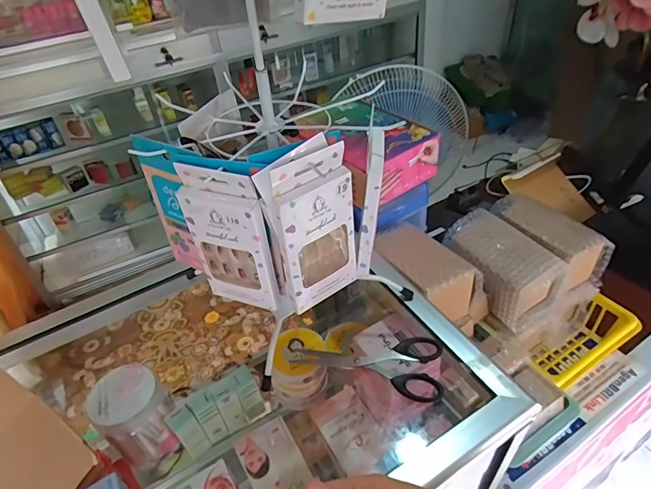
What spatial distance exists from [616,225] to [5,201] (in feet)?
6.62

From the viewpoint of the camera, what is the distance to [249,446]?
0.58 metres

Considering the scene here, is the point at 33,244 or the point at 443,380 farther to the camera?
the point at 33,244

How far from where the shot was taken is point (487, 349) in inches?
23.30

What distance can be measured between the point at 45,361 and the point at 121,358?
0.27 m

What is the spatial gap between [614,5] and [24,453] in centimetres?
107.0

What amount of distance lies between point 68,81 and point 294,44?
82.6cm

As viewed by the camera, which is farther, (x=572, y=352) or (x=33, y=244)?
(x=33, y=244)

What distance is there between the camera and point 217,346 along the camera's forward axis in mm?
1684

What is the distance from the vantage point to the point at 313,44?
1823 mm

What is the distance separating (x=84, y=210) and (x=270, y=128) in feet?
5.37

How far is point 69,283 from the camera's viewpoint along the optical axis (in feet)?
6.09

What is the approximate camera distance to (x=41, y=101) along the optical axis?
4.965 ft

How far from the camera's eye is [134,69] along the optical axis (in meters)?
1.49

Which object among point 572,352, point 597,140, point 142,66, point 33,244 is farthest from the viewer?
point 33,244

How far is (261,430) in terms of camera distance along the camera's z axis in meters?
0.59

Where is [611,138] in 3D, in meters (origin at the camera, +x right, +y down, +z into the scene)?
(0.636, -0.236, 0.978)

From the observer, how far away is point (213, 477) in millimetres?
569

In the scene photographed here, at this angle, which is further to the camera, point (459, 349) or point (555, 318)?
point (555, 318)

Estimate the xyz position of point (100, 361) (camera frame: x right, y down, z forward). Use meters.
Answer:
(-0.852, 0.444, 1.669)

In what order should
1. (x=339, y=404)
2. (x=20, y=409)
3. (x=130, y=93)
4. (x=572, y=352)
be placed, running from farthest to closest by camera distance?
(x=130, y=93) > (x=572, y=352) > (x=339, y=404) > (x=20, y=409)

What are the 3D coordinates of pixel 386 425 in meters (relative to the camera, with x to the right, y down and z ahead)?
(0.080, 0.239, 0.581)

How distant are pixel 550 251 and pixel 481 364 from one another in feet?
0.88
